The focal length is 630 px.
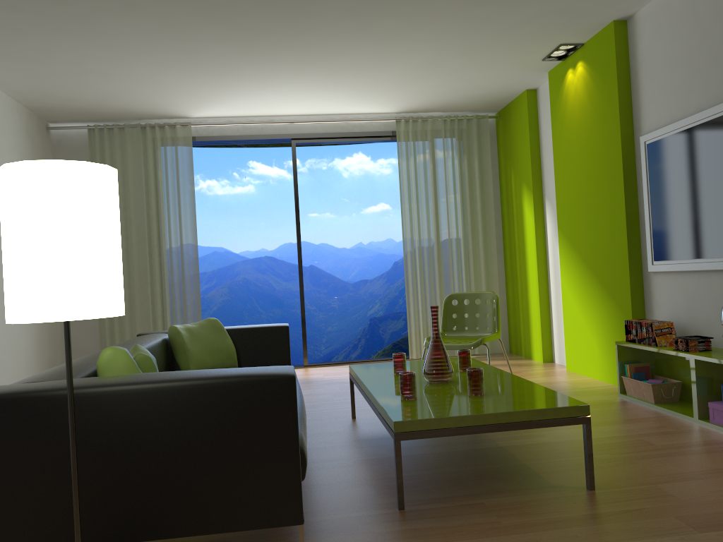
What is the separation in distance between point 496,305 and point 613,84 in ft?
5.90

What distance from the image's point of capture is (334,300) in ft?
42.2

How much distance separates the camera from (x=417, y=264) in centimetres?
664

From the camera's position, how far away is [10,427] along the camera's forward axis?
6.12 ft

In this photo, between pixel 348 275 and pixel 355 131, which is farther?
pixel 348 275

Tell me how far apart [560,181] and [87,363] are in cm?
419

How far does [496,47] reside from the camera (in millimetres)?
4849

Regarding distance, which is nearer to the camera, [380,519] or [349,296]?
[380,519]

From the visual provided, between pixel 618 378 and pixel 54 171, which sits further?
pixel 618 378

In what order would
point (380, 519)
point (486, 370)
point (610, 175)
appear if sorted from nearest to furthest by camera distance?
point (380, 519) → point (486, 370) → point (610, 175)

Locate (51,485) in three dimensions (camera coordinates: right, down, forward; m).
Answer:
(-0.93, 0.64, 1.87)

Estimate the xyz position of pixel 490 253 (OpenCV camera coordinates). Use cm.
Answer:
(139, -19, 674)

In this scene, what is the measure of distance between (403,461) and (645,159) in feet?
8.85

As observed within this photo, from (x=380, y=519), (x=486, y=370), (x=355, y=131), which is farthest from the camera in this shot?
(x=355, y=131)

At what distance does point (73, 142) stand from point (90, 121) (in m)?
0.30

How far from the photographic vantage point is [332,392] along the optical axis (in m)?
5.06

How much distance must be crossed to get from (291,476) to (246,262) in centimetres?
1086

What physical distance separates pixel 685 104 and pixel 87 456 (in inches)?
150

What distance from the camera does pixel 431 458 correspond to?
3101mm

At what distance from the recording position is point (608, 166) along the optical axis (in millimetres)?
4606

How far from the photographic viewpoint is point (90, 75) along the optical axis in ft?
16.2

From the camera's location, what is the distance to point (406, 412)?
2586 mm

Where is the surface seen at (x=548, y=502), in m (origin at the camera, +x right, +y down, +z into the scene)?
(0.73, 0.90, 2.43)
